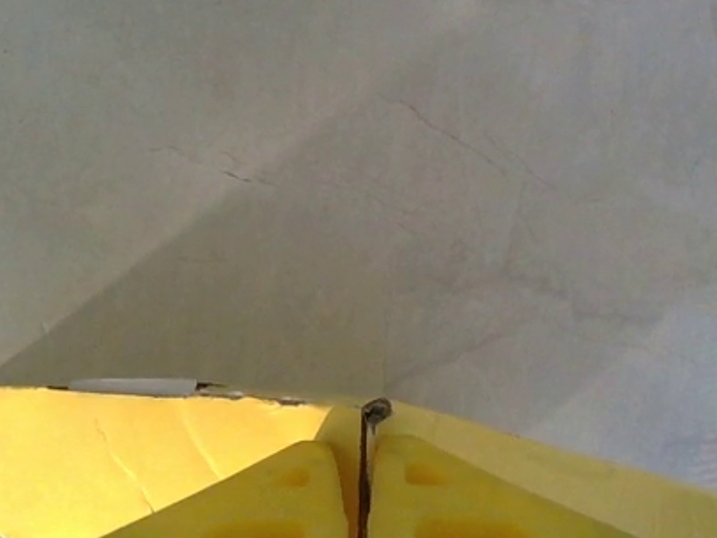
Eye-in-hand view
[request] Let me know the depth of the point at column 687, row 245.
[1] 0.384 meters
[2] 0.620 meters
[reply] 1
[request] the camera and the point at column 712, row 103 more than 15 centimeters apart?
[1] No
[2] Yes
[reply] 2
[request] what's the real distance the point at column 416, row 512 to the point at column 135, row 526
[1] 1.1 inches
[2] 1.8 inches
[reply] 1
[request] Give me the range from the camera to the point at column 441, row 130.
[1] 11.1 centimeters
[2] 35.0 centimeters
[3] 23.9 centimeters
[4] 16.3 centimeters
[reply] 3
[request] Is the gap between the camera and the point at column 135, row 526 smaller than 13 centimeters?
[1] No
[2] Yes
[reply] 2
